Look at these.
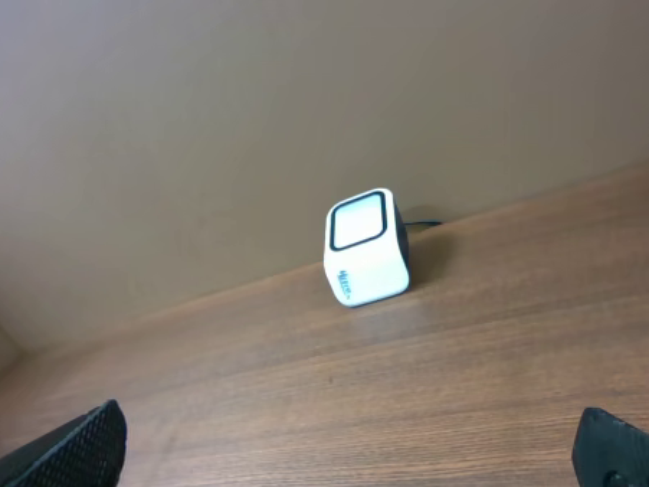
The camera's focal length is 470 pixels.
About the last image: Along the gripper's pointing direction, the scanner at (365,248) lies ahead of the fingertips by 40 cm.
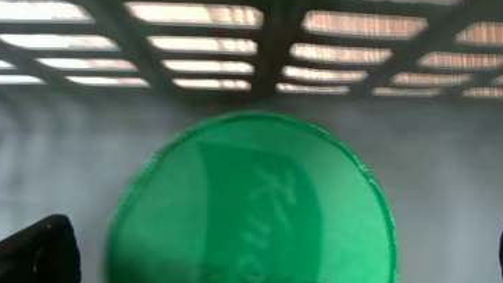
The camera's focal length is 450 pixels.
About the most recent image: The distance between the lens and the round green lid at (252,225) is 11 cm.
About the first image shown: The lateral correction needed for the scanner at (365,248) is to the right.
